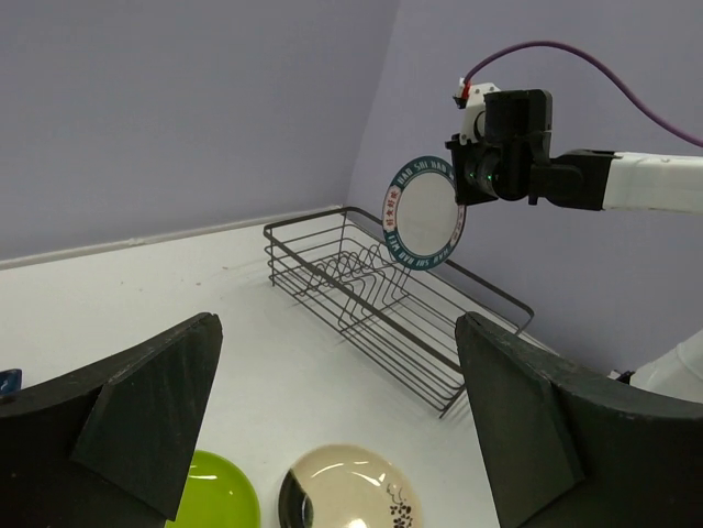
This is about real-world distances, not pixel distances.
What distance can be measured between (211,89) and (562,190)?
0.59m

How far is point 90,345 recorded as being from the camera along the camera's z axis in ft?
1.77

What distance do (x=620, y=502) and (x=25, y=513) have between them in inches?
3.57

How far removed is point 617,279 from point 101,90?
2.944 feet

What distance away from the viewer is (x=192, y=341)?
12.5cm

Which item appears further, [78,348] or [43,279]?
[43,279]

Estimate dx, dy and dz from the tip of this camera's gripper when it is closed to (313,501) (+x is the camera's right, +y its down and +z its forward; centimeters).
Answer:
(-3.7, 22.3, 29.3)

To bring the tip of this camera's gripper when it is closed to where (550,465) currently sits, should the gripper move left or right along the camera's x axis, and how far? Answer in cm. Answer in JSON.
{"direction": "right", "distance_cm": 4.3}

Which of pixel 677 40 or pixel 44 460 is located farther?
pixel 677 40

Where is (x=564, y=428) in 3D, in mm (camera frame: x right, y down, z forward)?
(37, 28, 76)

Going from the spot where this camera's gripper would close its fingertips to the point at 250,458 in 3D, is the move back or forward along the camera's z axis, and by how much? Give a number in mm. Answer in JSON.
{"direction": "forward", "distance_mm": 318}

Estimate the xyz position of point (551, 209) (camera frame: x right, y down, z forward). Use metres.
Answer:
(0.376, -0.116, 0.816)

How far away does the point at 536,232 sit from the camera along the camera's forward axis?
0.84 meters

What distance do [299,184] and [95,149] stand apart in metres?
0.45

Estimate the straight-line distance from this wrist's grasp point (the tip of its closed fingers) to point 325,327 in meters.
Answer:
0.55

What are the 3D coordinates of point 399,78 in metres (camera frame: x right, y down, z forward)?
(0.101, -0.436, 0.975)

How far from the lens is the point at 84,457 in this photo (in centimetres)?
7.5

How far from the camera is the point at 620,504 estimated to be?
6.5 centimetres

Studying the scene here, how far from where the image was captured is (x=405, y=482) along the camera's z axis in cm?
48.5

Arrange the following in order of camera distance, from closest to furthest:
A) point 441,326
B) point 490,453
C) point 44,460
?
point 44,460, point 490,453, point 441,326

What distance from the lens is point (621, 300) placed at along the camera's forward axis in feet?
2.52

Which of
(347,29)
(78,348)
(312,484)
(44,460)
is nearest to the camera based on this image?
(44,460)

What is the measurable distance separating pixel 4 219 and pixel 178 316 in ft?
0.95

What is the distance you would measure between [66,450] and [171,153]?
769 millimetres

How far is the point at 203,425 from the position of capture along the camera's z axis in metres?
0.49

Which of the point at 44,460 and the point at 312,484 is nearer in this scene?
the point at 44,460

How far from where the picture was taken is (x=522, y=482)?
0.10m
